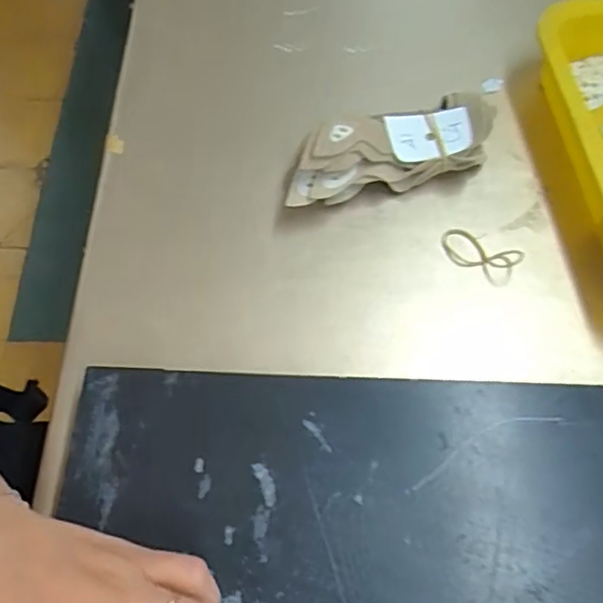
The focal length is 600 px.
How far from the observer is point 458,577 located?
27.4cm

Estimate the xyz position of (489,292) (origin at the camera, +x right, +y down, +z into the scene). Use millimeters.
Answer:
(115, -5, 365)

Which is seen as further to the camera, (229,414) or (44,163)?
(44,163)

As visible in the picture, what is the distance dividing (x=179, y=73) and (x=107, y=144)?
9.6 cm

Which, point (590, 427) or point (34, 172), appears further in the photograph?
point (34, 172)

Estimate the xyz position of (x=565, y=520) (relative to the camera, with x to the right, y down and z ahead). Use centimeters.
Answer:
(12.6, 10.4, 28.5)

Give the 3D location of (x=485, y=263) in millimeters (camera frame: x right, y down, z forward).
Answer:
(115, -24, 373)

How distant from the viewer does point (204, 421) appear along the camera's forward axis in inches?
11.88

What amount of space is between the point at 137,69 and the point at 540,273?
33.0cm

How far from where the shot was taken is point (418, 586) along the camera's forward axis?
27.1 centimetres

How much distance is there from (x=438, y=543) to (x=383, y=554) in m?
0.03

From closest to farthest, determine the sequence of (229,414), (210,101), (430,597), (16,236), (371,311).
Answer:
(430,597) < (229,414) < (371,311) < (210,101) < (16,236)

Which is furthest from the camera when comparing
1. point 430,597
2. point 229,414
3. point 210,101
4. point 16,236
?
point 16,236

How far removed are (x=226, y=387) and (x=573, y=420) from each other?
0.18 meters

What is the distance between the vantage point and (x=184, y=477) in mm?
290

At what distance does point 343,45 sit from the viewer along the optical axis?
1.476ft

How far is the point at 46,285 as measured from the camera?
3.743ft

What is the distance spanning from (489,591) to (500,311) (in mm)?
157

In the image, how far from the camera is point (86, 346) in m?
0.34

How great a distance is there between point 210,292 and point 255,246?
40 millimetres

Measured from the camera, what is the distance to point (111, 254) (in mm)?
378

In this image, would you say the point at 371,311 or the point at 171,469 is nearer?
the point at 171,469

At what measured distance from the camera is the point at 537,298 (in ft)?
1.19
